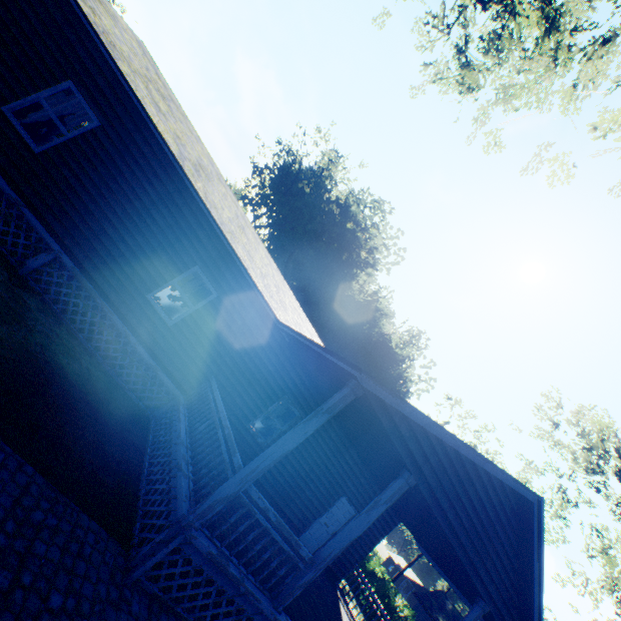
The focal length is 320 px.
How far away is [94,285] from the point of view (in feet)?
26.8

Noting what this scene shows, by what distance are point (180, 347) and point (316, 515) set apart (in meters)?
8.06

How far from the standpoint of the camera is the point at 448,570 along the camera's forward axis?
1029 centimetres

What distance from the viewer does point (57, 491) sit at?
177 inches

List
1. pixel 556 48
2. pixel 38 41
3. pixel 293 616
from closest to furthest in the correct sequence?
pixel 293 616
pixel 38 41
pixel 556 48

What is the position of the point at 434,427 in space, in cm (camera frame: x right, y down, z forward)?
(223, 211, 582)

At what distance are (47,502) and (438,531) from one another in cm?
792

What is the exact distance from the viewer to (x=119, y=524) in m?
5.19

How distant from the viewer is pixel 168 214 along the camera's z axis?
860cm

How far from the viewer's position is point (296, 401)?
10891mm

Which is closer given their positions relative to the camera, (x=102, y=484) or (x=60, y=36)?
(x=102, y=484)

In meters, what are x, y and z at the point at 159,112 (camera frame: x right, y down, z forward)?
(-3.85, -5.05, 8.13)

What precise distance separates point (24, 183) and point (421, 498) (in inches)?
453

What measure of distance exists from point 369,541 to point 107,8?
19907 millimetres

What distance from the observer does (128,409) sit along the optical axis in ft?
27.3

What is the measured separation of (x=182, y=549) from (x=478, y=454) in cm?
548

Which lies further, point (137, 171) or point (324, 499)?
point (324, 499)

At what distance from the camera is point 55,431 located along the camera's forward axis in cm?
524

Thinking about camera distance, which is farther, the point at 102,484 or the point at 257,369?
the point at 257,369

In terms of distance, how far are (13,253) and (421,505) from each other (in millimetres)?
11581

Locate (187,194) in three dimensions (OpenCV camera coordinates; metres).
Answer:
(-3.35, -3.16, 8.70)

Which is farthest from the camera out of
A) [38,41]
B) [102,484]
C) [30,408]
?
[38,41]

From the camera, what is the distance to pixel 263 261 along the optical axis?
11990 millimetres
